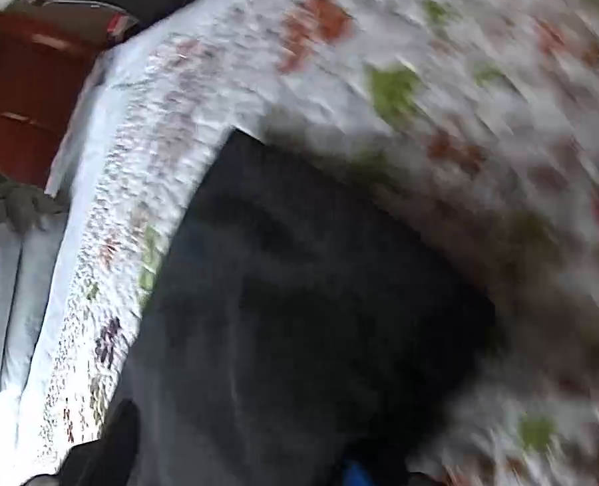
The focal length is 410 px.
**Question:** The surface at (444, 367) is how far from the camera?
**Answer:** 11.5 centimeters.

**Question:** What is the Euclidean distance between the surface at (444, 367) and the surface at (0, 4)?
**Answer:** 229.8 centimeters.

**Question:** Guess how far the surface at (460, 326) is from the lens.
**Answer:** 11.2 centimeters.

**Question:** Is it the surface at (506, 268) or the surface at (54, 325) that's farther from the camera?
**Answer:** The surface at (54, 325).

**Question:** Am I right that the surface at (250, 87) is closer to the camera than the surface at (0, 4), or not?
**Answer:** Yes.

